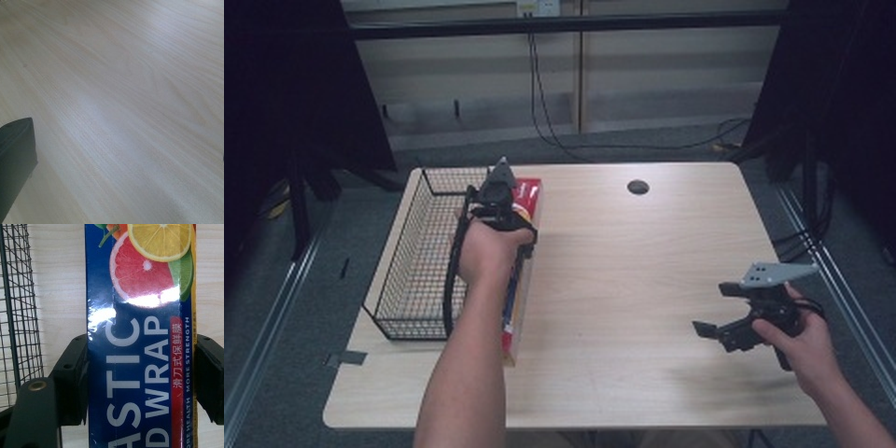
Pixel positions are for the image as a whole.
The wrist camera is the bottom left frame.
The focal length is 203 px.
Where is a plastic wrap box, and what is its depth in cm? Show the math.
Position in the image: (140, 345)
Edge pixels: (87, 336), (196, 335)
Span in the image = √((196 − 87)² + (336 − 335)²) = 109 px
True span ≈ 4.0 cm
Distance = focal length × true span / span in the image = 203 × 4.0 / 109 = 7.4 cm
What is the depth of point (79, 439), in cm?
23.2
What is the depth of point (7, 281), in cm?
14.6
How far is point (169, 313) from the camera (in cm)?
7.3
